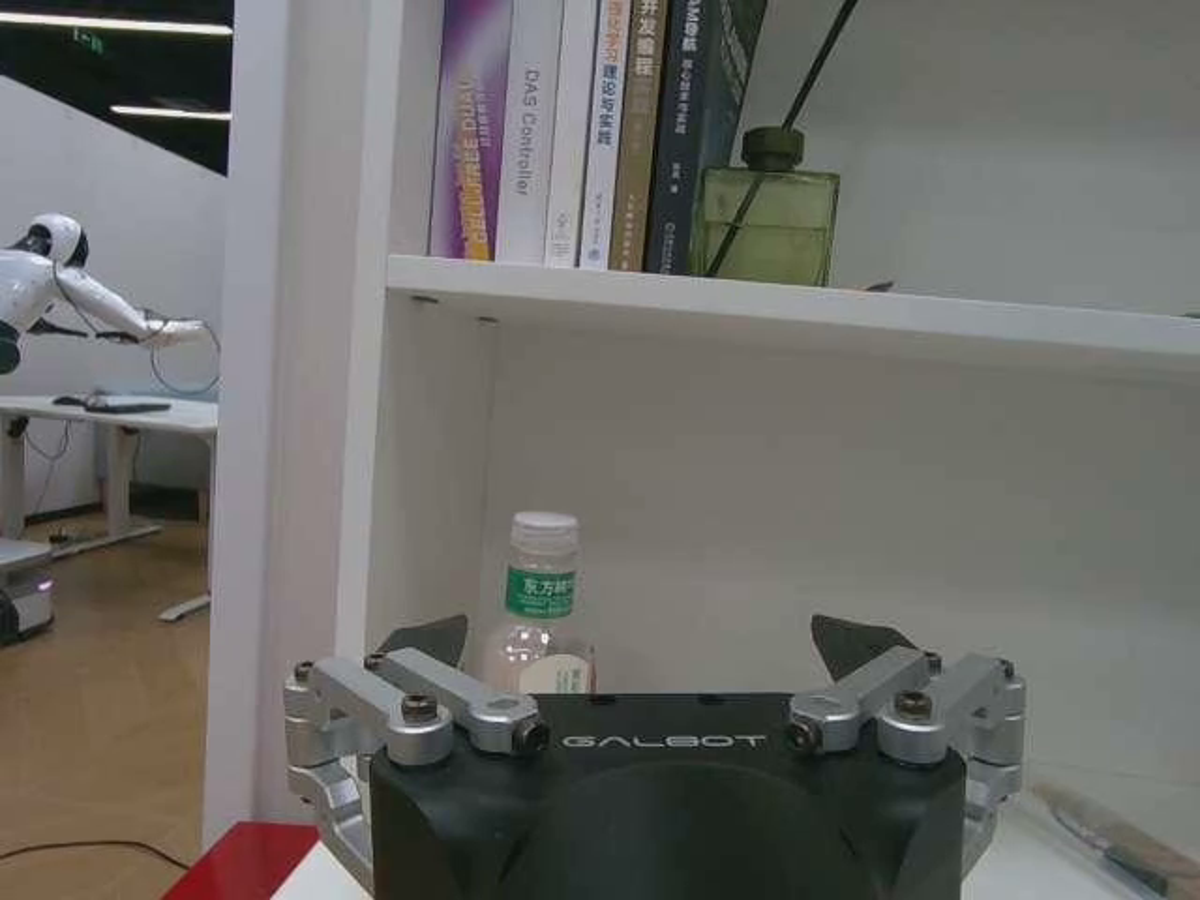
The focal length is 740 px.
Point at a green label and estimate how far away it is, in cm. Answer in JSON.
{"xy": [539, 595], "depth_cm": 42.8}
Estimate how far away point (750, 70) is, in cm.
58.6
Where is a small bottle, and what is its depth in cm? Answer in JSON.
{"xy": [784, 235], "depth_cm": 48.3}
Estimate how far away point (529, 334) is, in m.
0.631
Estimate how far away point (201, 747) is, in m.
1.873
